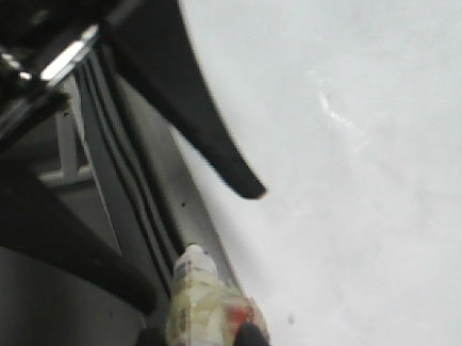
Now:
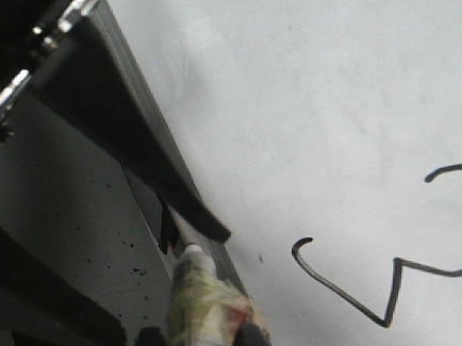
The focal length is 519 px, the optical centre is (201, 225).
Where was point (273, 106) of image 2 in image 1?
[306, 165]
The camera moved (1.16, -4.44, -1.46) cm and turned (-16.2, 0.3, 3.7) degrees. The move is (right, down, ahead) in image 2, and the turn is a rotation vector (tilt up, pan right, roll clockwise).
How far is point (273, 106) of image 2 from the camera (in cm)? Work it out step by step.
In image 1: (306, 165)
Lens distortion: small
With the camera's turn undone = (306, 165) rotated by (16.2, -0.3, -3.7) degrees = (302, 0)
Disparity in y = 0 - 106 = -106 px
Pixels from centre = 0 - 225 = -225 px
Depth = (focal length * move down - pixels from centre * move ahead) / disparity = (519 * (-4.44) - (-225) * (-1.46)) / (-106) = (-2304.36 - 328.5) / (-106) = -2632.86 / (-106) = 24.8 cm
